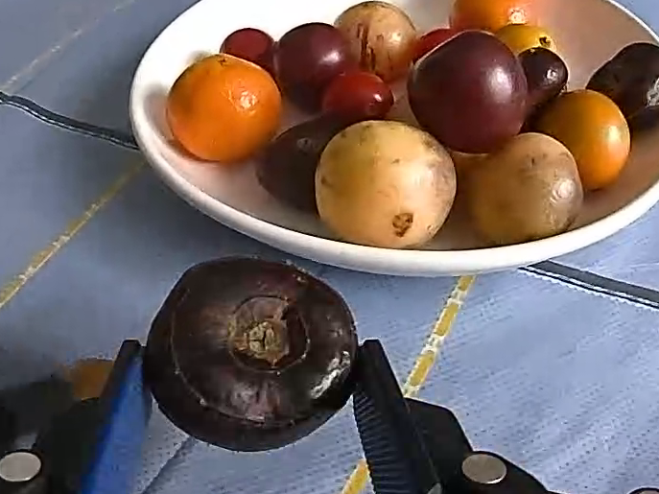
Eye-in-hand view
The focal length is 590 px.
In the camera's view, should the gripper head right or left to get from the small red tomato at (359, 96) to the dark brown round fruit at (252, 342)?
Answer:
left
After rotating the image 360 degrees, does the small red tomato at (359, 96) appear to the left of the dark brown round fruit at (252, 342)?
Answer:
no
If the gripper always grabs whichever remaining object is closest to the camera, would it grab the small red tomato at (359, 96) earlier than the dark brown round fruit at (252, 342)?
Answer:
no
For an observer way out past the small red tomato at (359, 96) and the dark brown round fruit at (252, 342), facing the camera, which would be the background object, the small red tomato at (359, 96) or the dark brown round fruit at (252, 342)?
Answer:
the dark brown round fruit
